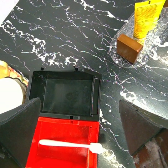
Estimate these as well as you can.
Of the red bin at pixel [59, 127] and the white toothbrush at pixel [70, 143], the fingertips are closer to the white toothbrush.
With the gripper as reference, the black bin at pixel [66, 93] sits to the left.
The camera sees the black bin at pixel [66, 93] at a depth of 40.3 cm.
